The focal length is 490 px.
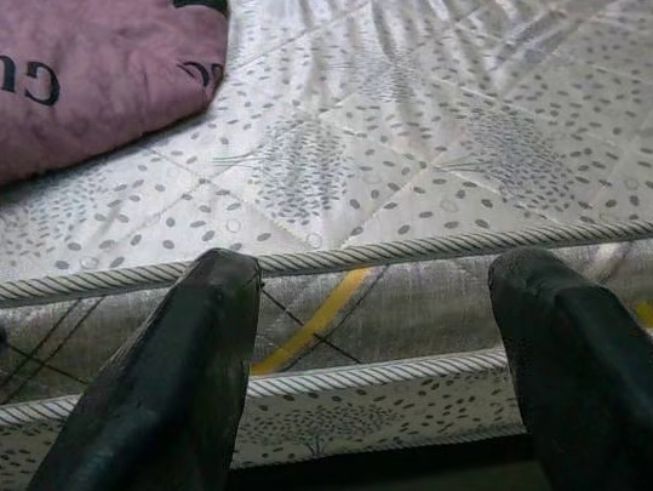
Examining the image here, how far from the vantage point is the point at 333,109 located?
0.37 meters

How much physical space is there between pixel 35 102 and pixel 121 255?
0.11 m

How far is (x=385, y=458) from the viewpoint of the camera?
0.40 meters

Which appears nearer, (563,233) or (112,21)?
(563,233)

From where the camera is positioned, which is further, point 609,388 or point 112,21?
point 112,21

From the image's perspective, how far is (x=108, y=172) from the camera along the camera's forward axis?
0.32 metres

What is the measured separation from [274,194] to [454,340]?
5.48 inches

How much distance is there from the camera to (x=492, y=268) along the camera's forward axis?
10.4 cm

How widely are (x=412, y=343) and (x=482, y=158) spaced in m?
0.14

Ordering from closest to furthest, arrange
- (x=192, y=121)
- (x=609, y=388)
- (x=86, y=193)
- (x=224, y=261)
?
(x=609, y=388) < (x=224, y=261) < (x=86, y=193) < (x=192, y=121)

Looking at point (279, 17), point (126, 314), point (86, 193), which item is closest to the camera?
point (126, 314)

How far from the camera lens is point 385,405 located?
0.33 meters

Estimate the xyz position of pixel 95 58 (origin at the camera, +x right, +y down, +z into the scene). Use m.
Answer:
(-0.151, -0.122, 0.325)

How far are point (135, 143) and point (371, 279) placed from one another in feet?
0.63

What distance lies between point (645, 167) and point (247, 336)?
1.088 ft

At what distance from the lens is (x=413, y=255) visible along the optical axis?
0.904 feet

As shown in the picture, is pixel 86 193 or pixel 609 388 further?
pixel 86 193

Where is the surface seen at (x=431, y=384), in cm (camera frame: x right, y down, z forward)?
(6.8, 8.9, 31.7)

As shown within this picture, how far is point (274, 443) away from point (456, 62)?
1.107ft

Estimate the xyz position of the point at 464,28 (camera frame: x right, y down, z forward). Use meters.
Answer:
(0.132, -0.207, 0.464)

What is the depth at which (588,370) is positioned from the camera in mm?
64

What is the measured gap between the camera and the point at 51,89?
302 millimetres

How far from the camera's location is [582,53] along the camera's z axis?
0.43 meters
